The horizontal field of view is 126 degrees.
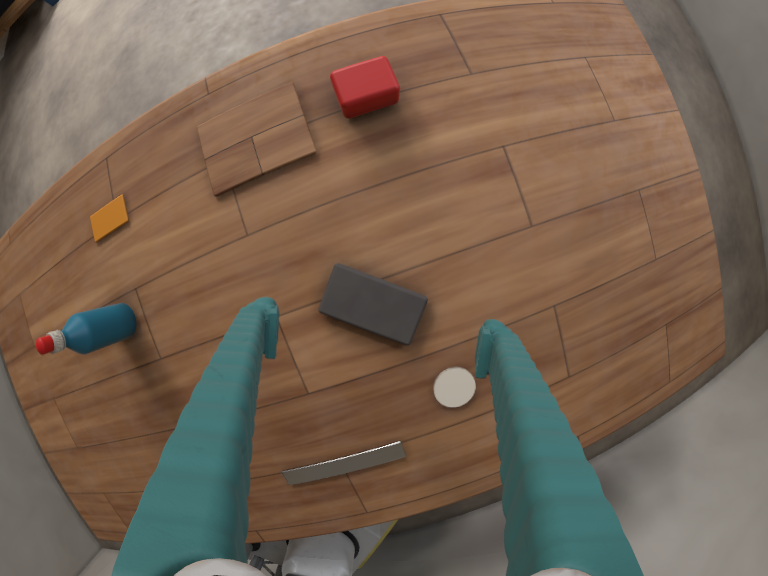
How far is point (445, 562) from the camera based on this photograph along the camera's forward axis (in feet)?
3.574

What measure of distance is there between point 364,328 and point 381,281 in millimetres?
65

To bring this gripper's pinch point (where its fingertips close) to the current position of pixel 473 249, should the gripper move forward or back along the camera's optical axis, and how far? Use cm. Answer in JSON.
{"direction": "forward", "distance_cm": 15.7}

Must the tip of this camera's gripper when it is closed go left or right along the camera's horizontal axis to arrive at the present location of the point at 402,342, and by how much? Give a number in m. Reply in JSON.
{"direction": "right", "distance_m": 0.029}

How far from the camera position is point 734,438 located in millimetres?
871

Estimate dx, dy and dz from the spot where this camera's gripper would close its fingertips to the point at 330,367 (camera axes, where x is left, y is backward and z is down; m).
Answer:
(0.070, -0.173, 0.069)

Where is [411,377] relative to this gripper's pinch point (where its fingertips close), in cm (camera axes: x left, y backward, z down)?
(-4.3, -17.5, 8.3)

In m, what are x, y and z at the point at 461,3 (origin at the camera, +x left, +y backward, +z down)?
(-0.124, -0.416, -0.454)

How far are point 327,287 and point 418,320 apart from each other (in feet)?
0.410

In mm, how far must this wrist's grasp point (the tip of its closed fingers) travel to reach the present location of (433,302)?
180

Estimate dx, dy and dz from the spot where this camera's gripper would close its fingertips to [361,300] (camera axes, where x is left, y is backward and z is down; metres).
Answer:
(0.024, -0.145, -0.026)

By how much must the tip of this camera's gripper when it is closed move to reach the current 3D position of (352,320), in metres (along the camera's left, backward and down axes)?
(0.036, -0.148, 0.000)

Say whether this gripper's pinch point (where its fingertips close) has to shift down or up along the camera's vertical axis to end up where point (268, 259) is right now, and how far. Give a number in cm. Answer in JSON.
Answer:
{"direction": "up", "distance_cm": 8.1}

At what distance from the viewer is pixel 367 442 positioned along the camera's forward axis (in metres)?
0.485

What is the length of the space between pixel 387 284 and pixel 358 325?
6.5 cm

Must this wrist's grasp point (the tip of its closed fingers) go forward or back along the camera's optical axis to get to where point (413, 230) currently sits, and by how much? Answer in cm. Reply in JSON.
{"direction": "forward", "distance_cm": 15.4}

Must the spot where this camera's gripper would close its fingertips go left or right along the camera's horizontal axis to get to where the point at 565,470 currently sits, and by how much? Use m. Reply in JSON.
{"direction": "right", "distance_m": 0.056}

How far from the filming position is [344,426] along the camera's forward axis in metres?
0.482

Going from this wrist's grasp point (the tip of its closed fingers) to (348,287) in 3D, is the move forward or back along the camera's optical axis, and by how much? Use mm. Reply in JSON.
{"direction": "forward", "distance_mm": 143}

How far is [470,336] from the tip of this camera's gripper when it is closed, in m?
0.212
